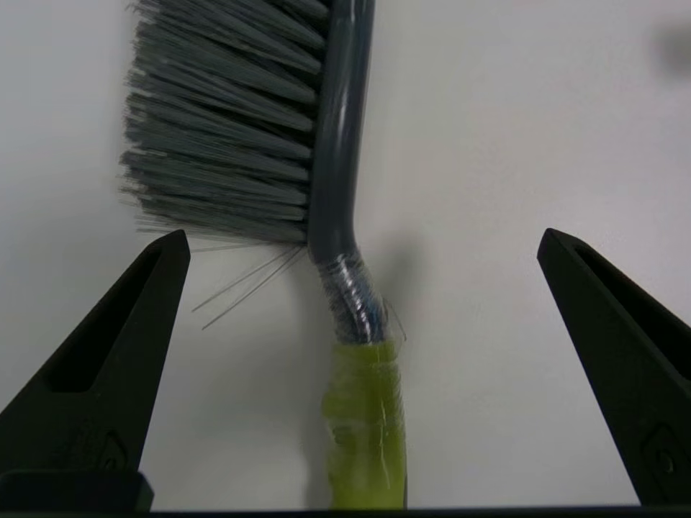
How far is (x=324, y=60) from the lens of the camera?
0.487ft

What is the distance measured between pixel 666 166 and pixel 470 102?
3.14 inches

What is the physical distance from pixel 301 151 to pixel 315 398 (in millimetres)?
97

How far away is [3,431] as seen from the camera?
65mm

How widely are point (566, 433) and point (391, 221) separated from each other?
0.108 m

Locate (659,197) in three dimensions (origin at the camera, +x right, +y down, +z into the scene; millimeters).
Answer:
(122, -24, 182)

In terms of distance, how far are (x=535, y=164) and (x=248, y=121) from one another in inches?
4.35

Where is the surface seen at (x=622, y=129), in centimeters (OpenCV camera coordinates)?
(10.8, -5.0, 18.3)

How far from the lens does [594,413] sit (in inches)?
7.19

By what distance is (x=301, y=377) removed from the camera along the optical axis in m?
0.185

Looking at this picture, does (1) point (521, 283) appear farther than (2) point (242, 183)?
Yes

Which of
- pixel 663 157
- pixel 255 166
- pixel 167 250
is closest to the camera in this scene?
pixel 167 250

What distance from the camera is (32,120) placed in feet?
0.613

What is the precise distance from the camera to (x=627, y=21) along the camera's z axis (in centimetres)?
18.3

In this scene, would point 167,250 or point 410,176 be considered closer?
point 167,250

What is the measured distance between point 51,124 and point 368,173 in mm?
131

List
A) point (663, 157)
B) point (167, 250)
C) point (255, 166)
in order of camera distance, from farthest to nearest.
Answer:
point (663, 157) > point (255, 166) > point (167, 250)

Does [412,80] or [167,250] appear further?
[412,80]

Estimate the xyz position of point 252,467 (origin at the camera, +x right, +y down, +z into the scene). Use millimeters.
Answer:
(-38, 85, 185)

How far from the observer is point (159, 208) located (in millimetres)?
169

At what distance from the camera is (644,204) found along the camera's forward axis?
0.182 metres

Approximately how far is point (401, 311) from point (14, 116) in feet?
0.581

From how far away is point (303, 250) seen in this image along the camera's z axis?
18.4cm
